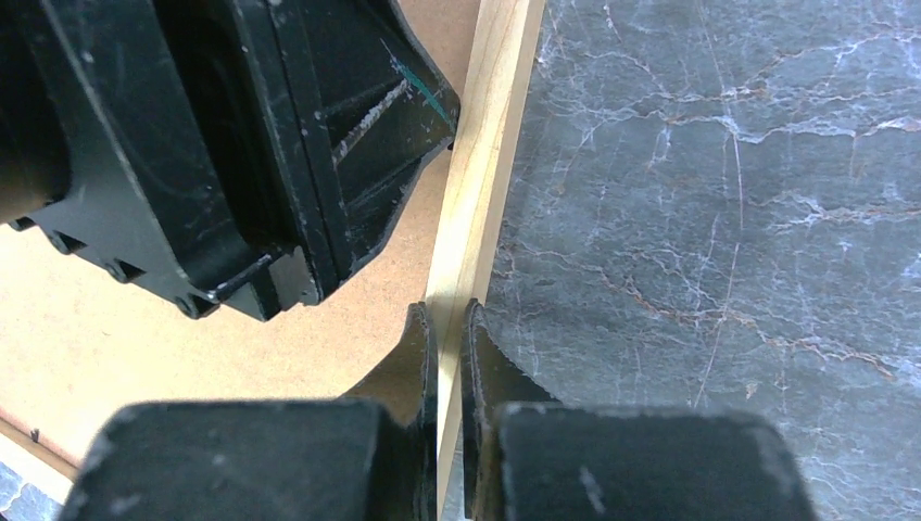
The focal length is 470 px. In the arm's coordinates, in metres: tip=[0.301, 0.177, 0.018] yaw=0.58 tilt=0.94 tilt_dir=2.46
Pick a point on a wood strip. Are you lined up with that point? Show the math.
Wood strip: pixel (475, 223)
Spot straight below the gripper: (466, 311)
Gap right in the image ≈ 0.008 m
Gap up in the image ≈ 0.028 m
Image right, in the arm's axes = (cos(yaw), sin(yaw)) = (cos(0.58), sin(0.58)) = (0.836, 0.548)
Image up, in the arm's axes = (-sin(yaw), cos(yaw)) = (-0.548, 0.836)
Move = gap right * image right + gap up * image up = 0.008 * (0.836, 0.548) + 0.028 * (-0.548, 0.836) = (-0.009, 0.028) m
New position = tip + move = (0.301, 0.177) + (-0.009, 0.028) = (0.292, 0.205) m
Distance to move = sqrt((-0.009)^2 + 0.028^2) = 0.029 m
Lined up (within 0.02 m)? 0.029 >= 0.02, so no
